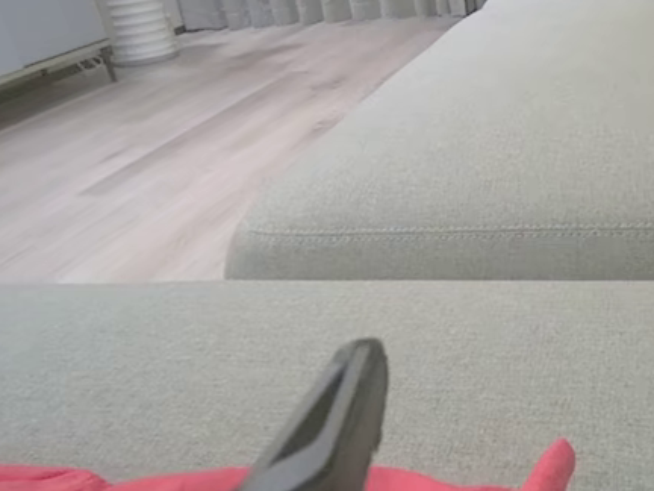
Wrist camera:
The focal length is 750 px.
Question: Give the depth of the spot at (162, 170) relative to the camera.
Answer: 2.12m

Question: What's nearer the camera in this picture, the spot at (43, 2) or the spot at (43, 146)?
Answer: The spot at (43, 146)

Question: What's the camera's distance to the spot at (447, 237)?
Answer: 0.62m

Question: I'm trying to figure out if the spot at (41, 337) or the spot at (64, 273) is closer to the camera. Which?
Answer: The spot at (41, 337)

Question: depth of the spot at (427, 18)
Answer: 3.79m

Question: If you stretched a string from the spot at (41, 337) straight to the spot at (447, 237), how long would it be?
Answer: 0.30m

